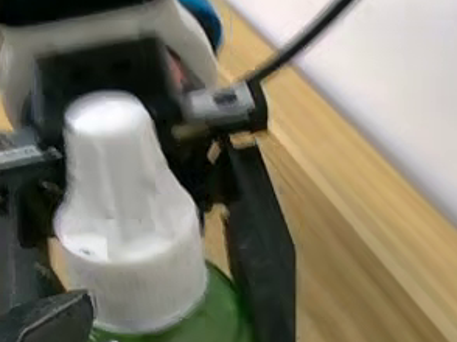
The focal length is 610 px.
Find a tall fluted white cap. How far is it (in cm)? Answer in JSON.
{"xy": [128, 235], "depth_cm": 10.9}
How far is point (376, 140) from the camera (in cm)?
44.4
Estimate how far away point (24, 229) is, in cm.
15.4
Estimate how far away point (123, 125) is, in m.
0.101
